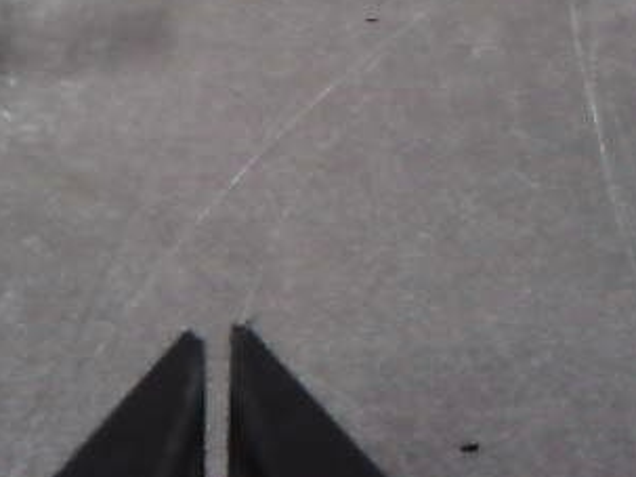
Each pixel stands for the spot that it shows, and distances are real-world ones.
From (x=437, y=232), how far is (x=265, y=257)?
0.060 metres

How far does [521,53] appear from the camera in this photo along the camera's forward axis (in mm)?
431

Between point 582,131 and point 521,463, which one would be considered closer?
point 521,463

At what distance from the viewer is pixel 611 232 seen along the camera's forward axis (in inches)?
13.23

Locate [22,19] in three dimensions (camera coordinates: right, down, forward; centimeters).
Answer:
(-14.4, -10.6, 44.3)

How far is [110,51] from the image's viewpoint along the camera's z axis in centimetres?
42.1

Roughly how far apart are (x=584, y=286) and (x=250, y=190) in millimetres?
116

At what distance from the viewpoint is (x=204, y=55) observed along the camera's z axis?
0.421 meters

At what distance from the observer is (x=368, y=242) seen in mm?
326

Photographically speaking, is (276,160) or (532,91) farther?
(532,91)

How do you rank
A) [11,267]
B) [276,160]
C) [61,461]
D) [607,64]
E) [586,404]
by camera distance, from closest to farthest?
[61,461] < [586,404] < [11,267] < [276,160] < [607,64]

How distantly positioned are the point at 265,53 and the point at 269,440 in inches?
13.63

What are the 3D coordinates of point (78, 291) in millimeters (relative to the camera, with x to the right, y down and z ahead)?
(-77, 17, 301)

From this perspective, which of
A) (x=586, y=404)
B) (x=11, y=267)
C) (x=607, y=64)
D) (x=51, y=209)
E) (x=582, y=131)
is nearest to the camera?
(x=586, y=404)

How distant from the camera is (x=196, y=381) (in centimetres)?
10.9

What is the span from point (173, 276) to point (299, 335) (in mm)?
47

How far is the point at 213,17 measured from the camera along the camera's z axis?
0.451 m

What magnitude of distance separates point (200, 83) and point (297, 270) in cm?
12.6

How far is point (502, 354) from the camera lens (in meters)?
0.290

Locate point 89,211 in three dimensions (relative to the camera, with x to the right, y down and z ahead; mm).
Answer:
(-81, -9, 332)

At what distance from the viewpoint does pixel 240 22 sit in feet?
1.468
